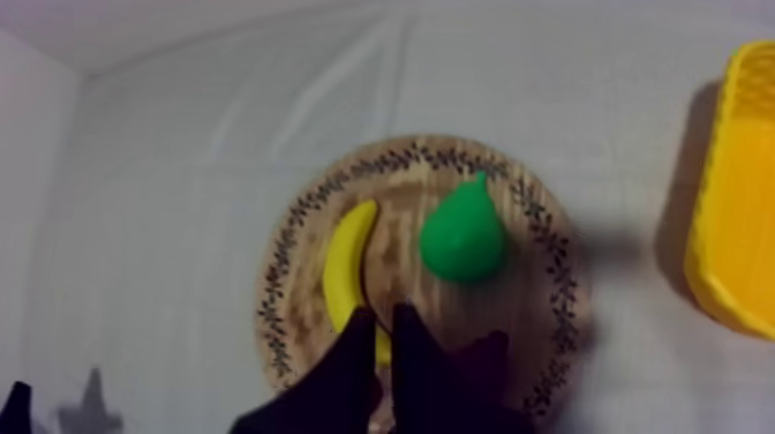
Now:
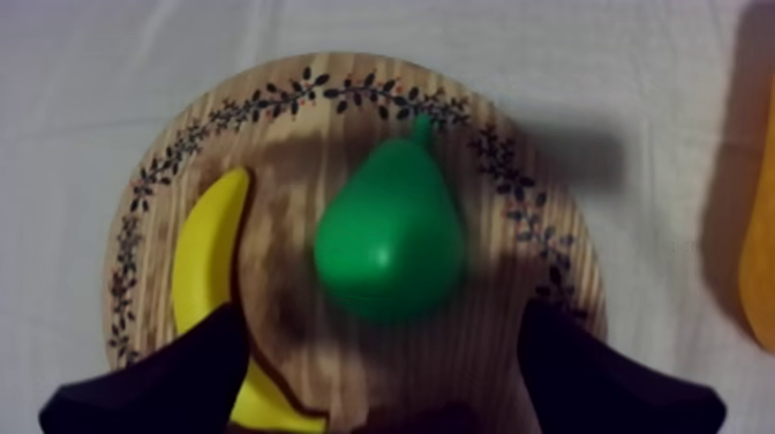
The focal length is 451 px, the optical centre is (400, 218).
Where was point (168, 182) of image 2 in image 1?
[319, 208]
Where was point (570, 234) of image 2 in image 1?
[566, 238]
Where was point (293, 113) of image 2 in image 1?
[405, 169]
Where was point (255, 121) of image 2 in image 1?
[381, 173]
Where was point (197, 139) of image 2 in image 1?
[342, 182]
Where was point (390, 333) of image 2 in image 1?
[459, 300]
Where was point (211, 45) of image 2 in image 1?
[348, 123]
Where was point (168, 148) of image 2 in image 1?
[320, 187]
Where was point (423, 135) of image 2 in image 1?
[482, 183]
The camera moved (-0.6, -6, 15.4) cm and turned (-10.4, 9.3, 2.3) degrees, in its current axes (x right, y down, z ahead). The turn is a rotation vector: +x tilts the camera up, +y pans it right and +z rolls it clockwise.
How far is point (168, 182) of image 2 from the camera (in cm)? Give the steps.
In image 1: (319, 208)
Lens distortion: too large to triangulate
Depth ≈ 25.0 cm
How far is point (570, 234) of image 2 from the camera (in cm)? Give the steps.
In image 1: (566, 238)
Lens distortion: too large to triangulate
Depth ≈ 20.1 cm
